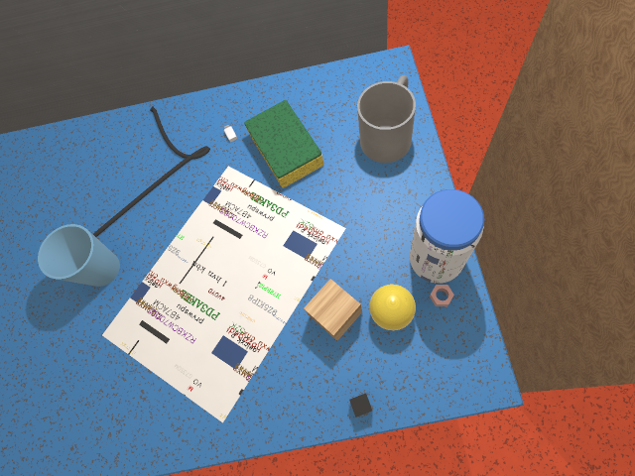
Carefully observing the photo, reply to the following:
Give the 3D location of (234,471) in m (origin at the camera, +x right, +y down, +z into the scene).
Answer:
(-0.259, 0.734, 1.410)

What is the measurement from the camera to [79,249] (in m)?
0.63

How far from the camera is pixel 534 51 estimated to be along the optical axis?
776 mm

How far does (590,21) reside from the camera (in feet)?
1.99

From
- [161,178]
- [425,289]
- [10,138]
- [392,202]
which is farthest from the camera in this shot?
[10,138]

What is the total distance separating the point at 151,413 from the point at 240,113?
1.490ft

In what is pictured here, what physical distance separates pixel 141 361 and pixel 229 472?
3.272 feet

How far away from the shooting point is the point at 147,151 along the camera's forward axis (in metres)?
0.72

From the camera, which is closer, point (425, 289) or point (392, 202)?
point (425, 289)

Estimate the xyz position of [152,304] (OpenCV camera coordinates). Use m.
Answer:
(-0.227, 0.092, 0.623)

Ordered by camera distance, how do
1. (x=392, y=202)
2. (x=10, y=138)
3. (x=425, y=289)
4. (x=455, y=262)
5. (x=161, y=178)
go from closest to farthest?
(x=455, y=262), (x=425, y=289), (x=392, y=202), (x=161, y=178), (x=10, y=138)

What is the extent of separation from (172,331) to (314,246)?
222 mm

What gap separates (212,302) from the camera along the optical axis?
612mm

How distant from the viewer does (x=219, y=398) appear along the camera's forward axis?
56.7 cm

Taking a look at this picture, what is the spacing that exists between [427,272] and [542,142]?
0.45m

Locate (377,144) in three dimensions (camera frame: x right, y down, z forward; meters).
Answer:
(0.083, -0.129, 0.610)

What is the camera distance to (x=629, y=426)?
51.21 inches

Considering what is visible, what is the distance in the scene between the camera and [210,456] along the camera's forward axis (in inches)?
21.44

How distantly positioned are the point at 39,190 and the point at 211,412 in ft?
1.47

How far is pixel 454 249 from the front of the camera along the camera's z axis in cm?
45.7

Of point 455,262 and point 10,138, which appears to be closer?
point 455,262

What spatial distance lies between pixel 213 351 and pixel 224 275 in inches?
4.08

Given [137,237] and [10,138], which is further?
[10,138]
